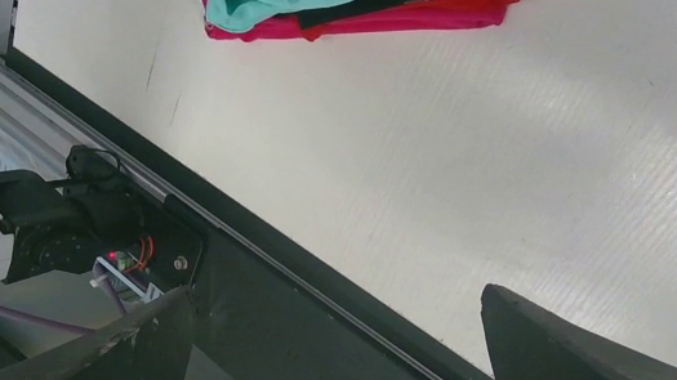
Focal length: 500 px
How far forward of the tool tip is the magenta cloth at <396, 19>, along the tool axis?
Answer:
24.4 centimetres
What's the left-right separation from the fingertips to the magenta cloth at <396, 19>?
Answer:
3.8 centimetres right
